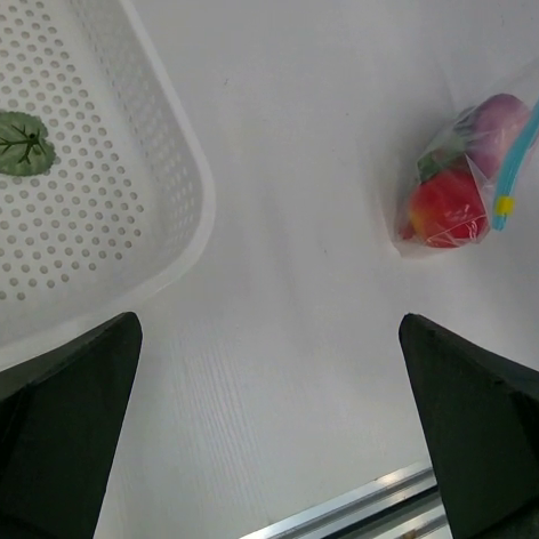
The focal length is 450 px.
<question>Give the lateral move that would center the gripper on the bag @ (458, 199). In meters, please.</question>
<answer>Right by 0.163 meters.</answer>
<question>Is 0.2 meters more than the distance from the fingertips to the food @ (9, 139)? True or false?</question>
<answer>False.</answer>
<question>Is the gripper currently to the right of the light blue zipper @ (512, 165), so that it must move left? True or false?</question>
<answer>False.</answer>
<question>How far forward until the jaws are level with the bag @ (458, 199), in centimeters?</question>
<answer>22.8 centimeters.</answer>
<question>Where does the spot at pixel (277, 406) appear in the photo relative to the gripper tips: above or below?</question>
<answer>Below.</answer>
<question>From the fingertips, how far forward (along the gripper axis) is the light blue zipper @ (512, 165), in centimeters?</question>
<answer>19.4 centimeters.</answer>
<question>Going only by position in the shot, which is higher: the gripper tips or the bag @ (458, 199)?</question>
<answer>The bag @ (458, 199).</answer>
